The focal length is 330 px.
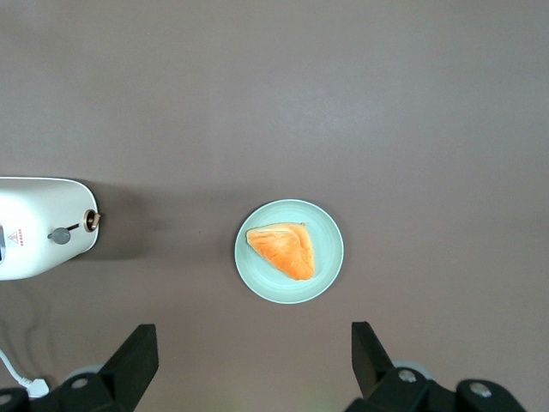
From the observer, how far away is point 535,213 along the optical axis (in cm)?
63.7

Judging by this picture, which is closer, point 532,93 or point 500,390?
point 500,390

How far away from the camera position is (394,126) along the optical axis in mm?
599

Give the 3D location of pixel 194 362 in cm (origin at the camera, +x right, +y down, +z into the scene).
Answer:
(-16.8, 31.2, 65.8)

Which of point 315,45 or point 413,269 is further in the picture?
point 413,269

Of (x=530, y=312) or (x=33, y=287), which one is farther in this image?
(x=530, y=312)

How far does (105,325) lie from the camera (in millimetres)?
638

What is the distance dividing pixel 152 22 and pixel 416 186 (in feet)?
1.808

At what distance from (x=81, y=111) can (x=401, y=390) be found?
2.137 feet

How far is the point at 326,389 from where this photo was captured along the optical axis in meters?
0.680

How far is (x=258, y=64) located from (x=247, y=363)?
571mm

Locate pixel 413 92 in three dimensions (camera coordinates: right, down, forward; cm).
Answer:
(24.2, -20.6, 59.1)

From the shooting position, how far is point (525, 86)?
597 mm

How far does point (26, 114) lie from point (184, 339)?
19.69 inches

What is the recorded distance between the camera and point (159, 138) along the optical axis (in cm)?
58.6

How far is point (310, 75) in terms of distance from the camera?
0.579 m

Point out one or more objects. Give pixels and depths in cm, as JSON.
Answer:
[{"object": "toaster button", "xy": [60, 236], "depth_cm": 46.0}]

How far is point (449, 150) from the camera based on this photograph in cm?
61.1
